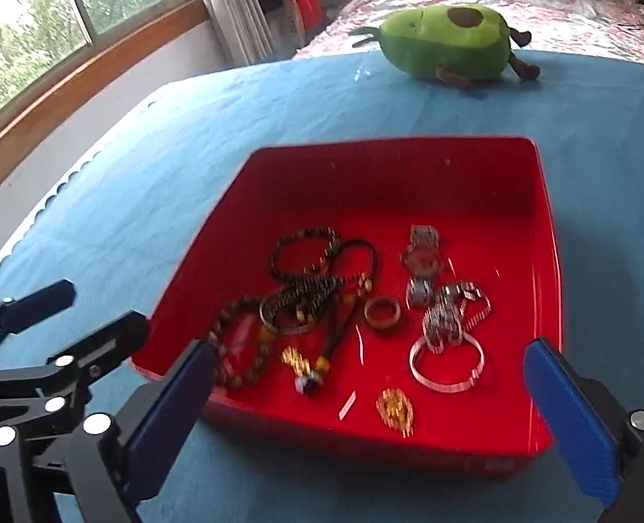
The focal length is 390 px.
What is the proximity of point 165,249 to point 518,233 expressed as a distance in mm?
351

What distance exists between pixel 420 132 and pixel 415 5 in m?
1.86

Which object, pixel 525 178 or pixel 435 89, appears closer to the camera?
pixel 525 178

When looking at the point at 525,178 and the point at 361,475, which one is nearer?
the point at 361,475

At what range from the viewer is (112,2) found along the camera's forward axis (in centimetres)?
129.0

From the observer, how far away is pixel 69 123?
48.02 inches

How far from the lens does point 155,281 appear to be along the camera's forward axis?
14.59 inches

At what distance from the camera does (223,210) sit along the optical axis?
1.034 feet

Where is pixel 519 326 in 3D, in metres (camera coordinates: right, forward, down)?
(0.132, 0.234, 0.046)

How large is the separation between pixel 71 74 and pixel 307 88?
4.247ft

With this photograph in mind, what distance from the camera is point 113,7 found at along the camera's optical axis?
1.30 metres

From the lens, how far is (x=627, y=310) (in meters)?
0.21

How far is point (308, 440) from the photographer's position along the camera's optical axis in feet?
0.65

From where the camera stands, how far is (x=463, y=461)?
0.514ft

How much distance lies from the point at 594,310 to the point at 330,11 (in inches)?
104.49

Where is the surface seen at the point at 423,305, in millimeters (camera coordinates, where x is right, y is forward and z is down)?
(72, 269, 32)

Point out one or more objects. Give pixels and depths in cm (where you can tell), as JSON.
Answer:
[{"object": "red tray", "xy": [547, 243]}, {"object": "green avocado plush toy", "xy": [450, 42], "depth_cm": 40.6}, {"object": "gold charm", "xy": [396, 409], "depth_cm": 22.3}, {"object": "silver watch", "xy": [423, 258], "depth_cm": 27.0}, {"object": "ring", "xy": [384, 312]}]

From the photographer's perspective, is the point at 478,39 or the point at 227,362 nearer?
the point at 227,362
